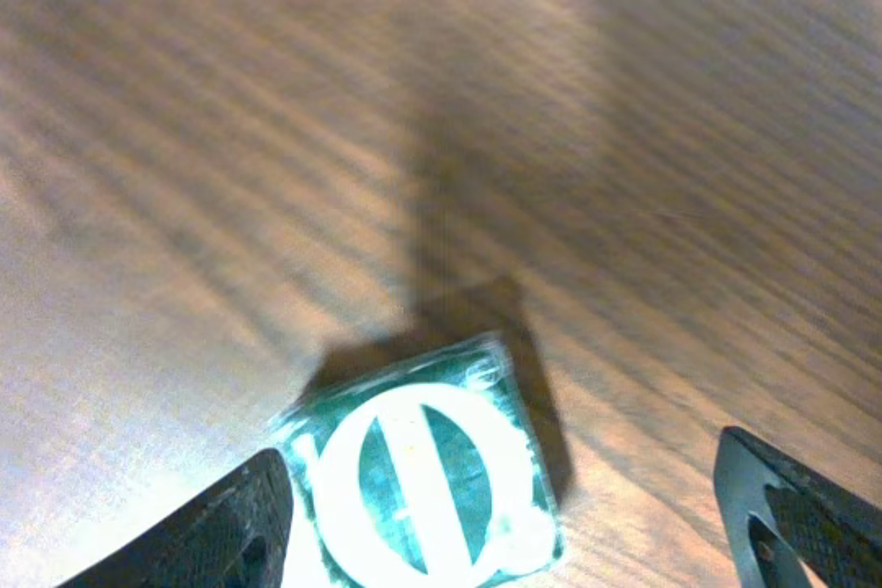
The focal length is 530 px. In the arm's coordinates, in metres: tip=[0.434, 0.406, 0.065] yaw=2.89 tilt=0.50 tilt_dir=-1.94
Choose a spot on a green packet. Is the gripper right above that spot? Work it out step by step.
Green packet: pixel (412, 451)
Where the gripper would land: (478, 439)
Error right in the image ≈ -0.017 m
Error up in the image ≈ -0.003 m
Image right, in the arm's axes = (cos(yaw), sin(yaw)) = (cos(2.89), sin(2.89)) = (-0.969, 0.249)
Image up, in the arm's axes = (-sin(yaw), cos(yaw)) = (-0.249, -0.969)
Move = error right × image right + error up × image up = -0.017 × (-0.969, 0.249) + (-0.003) × (-0.249, -0.969) = (0.017, -0.001) m
Goal = tip + move = (0.434, 0.406) + (0.017, -0.001) = (0.451, 0.405) m
Length of the move = √(0.017² + (-0.001)²) = 0.017 m
Lined up (within 0.02 m)? 0.017 < 0.02, so yes
